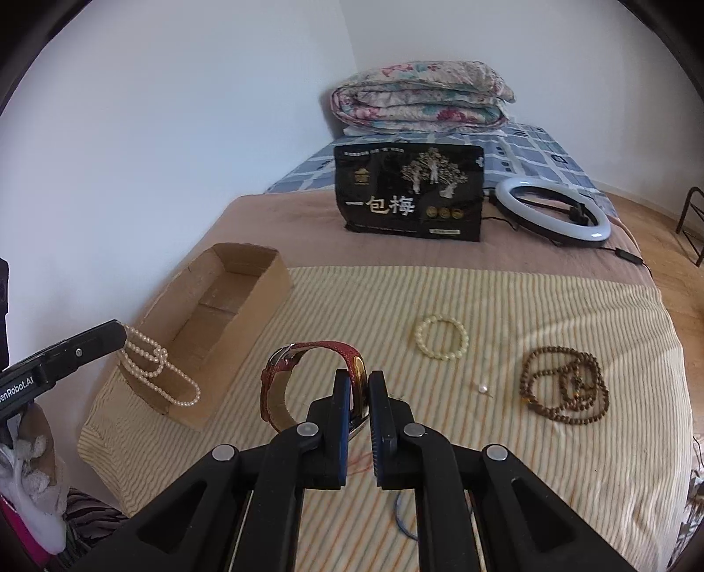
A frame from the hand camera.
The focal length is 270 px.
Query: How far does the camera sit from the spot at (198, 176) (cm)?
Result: about 54.3 centimetres
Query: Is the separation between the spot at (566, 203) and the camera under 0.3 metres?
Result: no
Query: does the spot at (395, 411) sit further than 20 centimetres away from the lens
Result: no
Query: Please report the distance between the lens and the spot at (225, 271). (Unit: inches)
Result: about 17.6 inches
